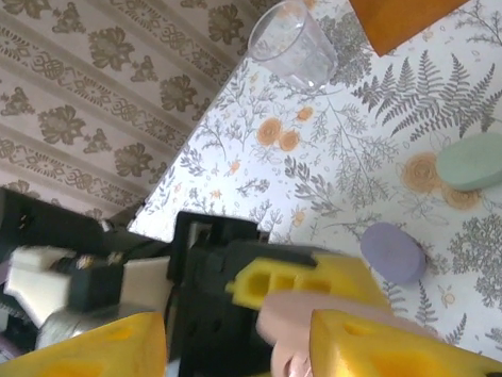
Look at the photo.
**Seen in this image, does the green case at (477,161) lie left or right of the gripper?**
right

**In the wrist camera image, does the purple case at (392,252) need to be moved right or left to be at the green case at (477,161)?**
right

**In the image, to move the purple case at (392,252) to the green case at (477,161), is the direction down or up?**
up

